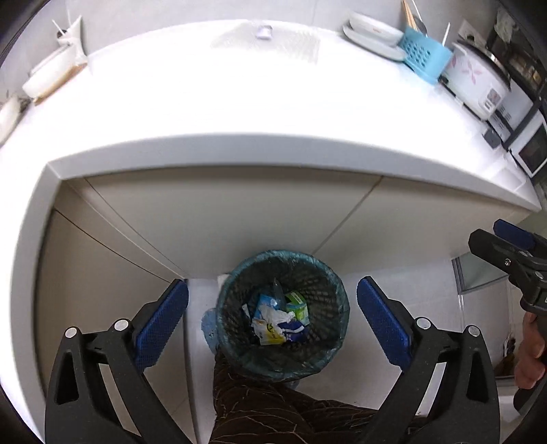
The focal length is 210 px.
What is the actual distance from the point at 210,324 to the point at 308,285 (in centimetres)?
49.7

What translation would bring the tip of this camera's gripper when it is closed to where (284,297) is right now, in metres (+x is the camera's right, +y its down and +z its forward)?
(0.040, 0.183, 0.467)

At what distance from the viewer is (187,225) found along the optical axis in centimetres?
33.8

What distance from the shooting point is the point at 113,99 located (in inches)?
6.67

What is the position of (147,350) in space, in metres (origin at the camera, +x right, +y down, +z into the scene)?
(-0.048, 0.049, 0.060)

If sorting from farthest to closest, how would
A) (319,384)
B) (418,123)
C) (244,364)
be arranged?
1. (319,384)
2. (244,364)
3. (418,123)

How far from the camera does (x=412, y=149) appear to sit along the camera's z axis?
0.177 meters

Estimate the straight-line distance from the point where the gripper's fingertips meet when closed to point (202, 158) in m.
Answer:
0.120

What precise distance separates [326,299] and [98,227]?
50.8 centimetres

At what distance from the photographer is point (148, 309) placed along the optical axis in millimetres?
75

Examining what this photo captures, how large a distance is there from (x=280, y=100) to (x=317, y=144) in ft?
0.196

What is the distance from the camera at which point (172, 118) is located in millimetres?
154

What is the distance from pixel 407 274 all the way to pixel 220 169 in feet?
3.901

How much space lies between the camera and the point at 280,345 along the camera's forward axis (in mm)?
520

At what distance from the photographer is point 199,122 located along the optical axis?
15.3cm

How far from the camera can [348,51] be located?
30.9 cm

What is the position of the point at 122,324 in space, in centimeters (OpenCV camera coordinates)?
(-6.0, 4.0, 6.2)

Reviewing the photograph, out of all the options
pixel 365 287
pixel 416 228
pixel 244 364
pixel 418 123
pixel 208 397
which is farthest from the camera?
pixel 208 397

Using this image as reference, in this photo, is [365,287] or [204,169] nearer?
[365,287]

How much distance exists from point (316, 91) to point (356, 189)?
0.139m

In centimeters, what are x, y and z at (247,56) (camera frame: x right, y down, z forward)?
(-3.5, -23.9, 22.7)

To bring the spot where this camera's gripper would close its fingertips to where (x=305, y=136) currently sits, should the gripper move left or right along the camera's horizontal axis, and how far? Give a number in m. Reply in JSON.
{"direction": "right", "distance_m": 0.028}

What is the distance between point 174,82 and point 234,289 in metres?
0.413

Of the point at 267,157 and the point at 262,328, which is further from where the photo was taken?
the point at 262,328

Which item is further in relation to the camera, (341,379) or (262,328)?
(341,379)

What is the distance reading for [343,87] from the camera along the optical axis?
210 mm

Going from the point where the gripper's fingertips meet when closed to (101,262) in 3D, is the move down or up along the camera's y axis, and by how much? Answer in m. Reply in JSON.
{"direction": "down", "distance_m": 0.032}
